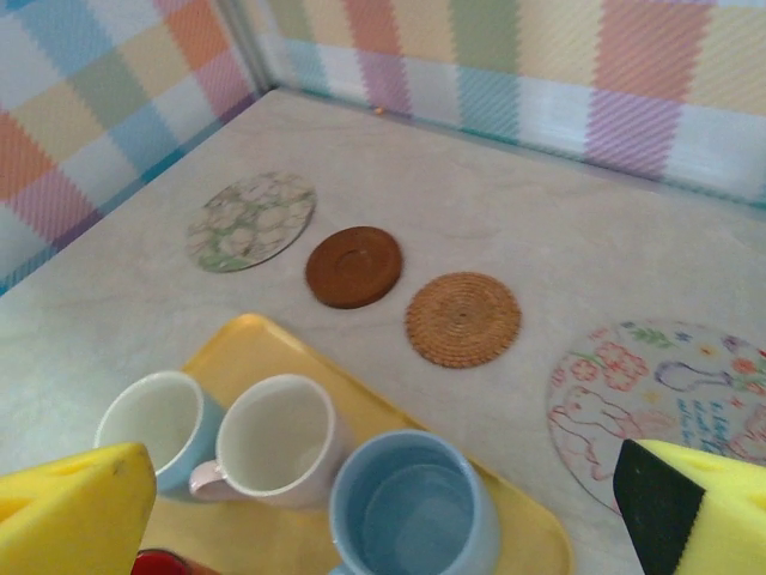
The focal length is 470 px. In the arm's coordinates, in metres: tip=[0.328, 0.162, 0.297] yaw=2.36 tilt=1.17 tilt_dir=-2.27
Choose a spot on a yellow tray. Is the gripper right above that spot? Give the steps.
Yellow tray: at (245, 538)
Where the gripper would land: below the picture
Gap right in the picture ≈ -0.167 m
Gap up in the picture ≈ 0.056 m
Picture right, in the arm's axes = (cos(yaw), sin(yaw)) = (cos(2.36), sin(2.36)) = (-0.710, 0.704)
Picture up, in the arm's axes = (-sin(yaw), cos(yaw)) = (-0.704, -0.710)
Move = gap right · picture right + gap up · picture up = -0.167 · (-0.710, 0.704) + 0.056 · (-0.704, -0.710) = (0.079, -0.157) m
Goal = tip + move = (0.328, 0.162) + (0.079, -0.157) = (0.407, 0.005) m
Distance to move = √(0.079² + (-0.157)²) = 0.176 m
Lined up (within 0.02 m)? 0.176 ≥ 0.02, so no
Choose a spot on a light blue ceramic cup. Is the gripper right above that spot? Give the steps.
Light blue ceramic cup: at (165, 413)
Where the gripper would land: below the picture
Gap right in the picture ≈ -0.221 m
Gap up in the picture ≈ 0.134 m
Picture right, in the arm's axes = (cos(yaw), sin(yaw)) = (cos(2.36), sin(2.36)) = (-0.710, 0.704)
Picture up, in the arm's axes = (-sin(yaw), cos(yaw)) = (-0.704, -0.710)
Move = gap right · picture right + gap up · picture up = -0.221 · (-0.710, 0.704) + 0.134 · (-0.704, -0.710) = (0.063, -0.251) m
Goal = tip + move = (0.328, 0.162) + (0.063, -0.251) = (0.391, -0.089) m
Distance to move = √(0.063² + (-0.251)²) = 0.259 m
Lined up (within 0.02 m)? 0.259 ≥ 0.02, so no
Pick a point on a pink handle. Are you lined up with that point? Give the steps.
Pink handle: at (208, 485)
Where the gripper would land: below the picture
Gap right in the picture ≈ -0.159 m
Gap up in the picture ≈ 0.069 m
Picture right, in the arm's axes = (cos(yaw), sin(yaw)) = (cos(2.36), sin(2.36)) = (-0.710, 0.704)
Picture up, in the arm's axes = (-sin(yaw), cos(yaw)) = (-0.704, -0.710)
Move = gap right · picture right + gap up · picture up = -0.159 · (-0.710, 0.704) + 0.069 · (-0.704, -0.710) = (0.064, -0.161) m
Goal = tip + move = (0.328, 0.162) + (0.064, -0.161) = (0.392, 0.001) m
Distance to move = √(0.064² + (-0.161)²) = 0.173 m
Lined up (within 0.02 m)? 0.173 ≥ 0.02, so no
